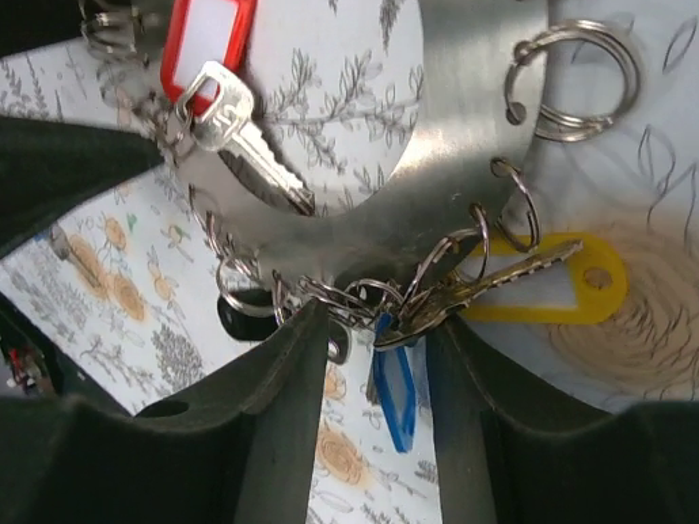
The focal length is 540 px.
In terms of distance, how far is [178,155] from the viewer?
0.618ft

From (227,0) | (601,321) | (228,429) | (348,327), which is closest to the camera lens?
(228,429)

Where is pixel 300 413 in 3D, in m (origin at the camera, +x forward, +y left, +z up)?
(0.104, 0.009, -0.029)

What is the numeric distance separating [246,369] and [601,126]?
0.082 m

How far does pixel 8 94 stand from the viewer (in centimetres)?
28.6

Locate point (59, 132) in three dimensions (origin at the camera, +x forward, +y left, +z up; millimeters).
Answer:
(136, 73, 33)

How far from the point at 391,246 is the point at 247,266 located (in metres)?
0.068

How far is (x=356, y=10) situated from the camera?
12.8 cm

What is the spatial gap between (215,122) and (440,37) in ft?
0.262

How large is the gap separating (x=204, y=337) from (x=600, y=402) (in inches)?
7.06

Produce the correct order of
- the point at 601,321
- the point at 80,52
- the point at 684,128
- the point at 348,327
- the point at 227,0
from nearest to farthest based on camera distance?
the point at 684,128, the point at 601,321, the point at 227,0, the point at 348,327, the point at 80,52

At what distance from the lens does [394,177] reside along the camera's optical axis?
13.4 centimetres

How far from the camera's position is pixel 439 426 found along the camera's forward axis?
11.7 centimetres

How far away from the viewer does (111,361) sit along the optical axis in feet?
1.160

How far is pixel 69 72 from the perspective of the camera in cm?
23.4

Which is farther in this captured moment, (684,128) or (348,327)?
(348,327)

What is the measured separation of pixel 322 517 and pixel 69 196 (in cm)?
18.1

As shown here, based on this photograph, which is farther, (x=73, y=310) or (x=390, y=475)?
(x=73, y=310)

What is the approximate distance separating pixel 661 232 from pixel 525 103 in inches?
1.48

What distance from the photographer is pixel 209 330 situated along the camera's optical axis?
9.73 inches

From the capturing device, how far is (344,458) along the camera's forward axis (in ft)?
0.712

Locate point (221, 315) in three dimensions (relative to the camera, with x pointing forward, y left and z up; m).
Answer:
(0.231, 0.054, -0.023)

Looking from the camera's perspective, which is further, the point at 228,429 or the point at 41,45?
the point at 41,45
